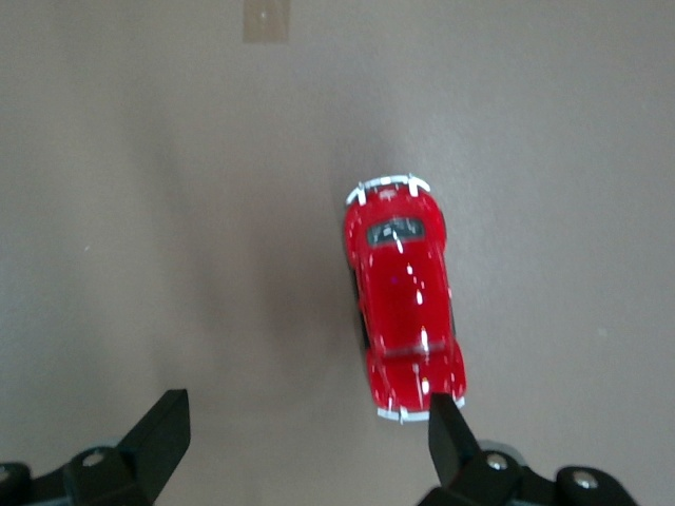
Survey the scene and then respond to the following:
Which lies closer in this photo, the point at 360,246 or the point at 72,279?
the point at 360,246

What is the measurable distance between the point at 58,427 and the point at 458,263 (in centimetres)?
23.8

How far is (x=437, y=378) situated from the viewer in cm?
17.4

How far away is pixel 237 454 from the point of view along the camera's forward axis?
0.221 m

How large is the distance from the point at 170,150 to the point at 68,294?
0.098 m

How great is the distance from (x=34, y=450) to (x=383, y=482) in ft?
0.650

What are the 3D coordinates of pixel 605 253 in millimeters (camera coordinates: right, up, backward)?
(129, 1, -197)

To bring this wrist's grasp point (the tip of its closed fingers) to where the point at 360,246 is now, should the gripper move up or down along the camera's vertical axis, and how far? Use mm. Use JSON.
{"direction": "up", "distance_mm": 64}

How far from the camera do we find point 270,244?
8.20 inches

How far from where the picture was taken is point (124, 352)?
22.0cm

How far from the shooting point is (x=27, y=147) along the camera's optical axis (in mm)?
213

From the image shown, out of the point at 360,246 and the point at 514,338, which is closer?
the point at 360,246

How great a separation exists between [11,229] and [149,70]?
0.377 ft

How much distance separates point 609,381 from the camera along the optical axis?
0.202m

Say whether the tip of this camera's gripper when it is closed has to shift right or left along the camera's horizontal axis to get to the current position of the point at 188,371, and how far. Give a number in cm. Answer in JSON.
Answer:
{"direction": "left", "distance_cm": 7.1}

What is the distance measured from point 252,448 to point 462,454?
0.473ft

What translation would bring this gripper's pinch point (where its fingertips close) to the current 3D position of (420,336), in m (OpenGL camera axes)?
(0.045, 0.025, -0.010)

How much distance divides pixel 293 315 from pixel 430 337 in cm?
7.3

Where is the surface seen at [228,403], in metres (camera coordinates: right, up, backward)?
(-0.060, -0.080, -0.219)

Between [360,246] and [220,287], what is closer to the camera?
[360,246]

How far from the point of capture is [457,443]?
114mm

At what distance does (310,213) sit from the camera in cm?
20.5

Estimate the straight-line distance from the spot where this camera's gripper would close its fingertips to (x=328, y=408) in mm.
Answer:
55

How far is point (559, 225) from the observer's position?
0.646ft

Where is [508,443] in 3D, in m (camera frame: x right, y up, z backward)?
(0.087, -0.098, -0.209)
